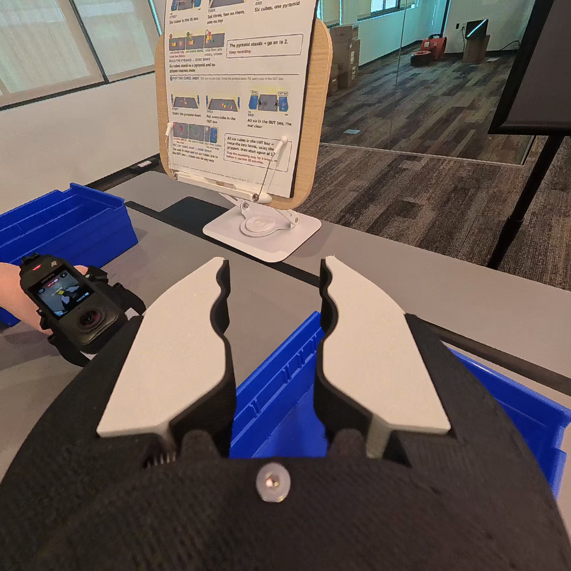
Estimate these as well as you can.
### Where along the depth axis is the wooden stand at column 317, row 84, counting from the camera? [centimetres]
Somewhere near 35.7 cm.

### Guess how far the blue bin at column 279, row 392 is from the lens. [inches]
Close to 12.2 in.

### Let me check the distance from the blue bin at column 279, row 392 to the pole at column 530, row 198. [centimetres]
Around 77.6 cm.

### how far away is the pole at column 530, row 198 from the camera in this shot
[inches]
Close to 28.0 in.

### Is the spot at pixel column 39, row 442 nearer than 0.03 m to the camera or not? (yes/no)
No

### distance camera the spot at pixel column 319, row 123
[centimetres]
It's roughly 37.2 cm from the lens.

